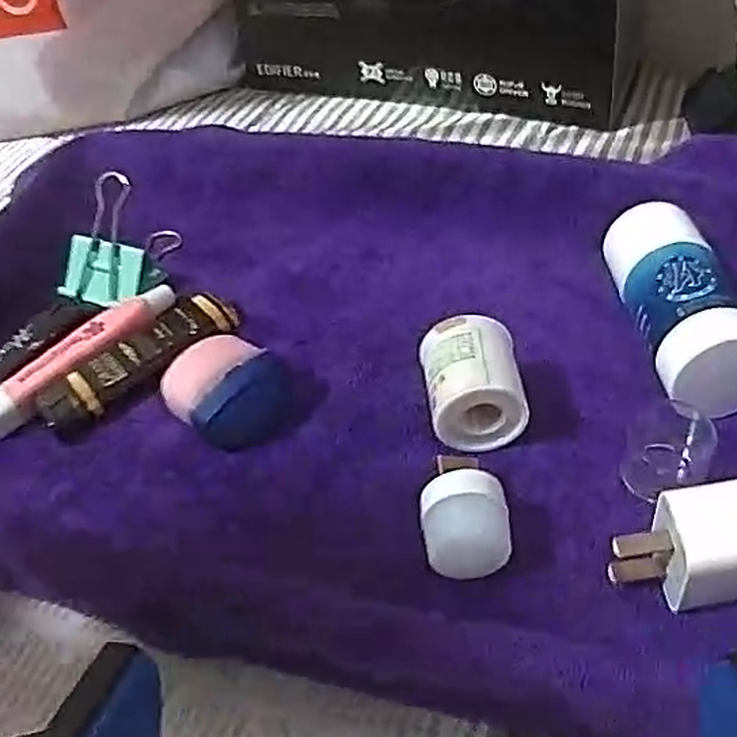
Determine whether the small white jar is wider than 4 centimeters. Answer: no
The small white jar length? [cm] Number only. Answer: 4.2
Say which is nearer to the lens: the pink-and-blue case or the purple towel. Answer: pink-and-blue case
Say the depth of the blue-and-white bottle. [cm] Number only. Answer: 24.8
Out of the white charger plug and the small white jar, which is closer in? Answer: white charger plug
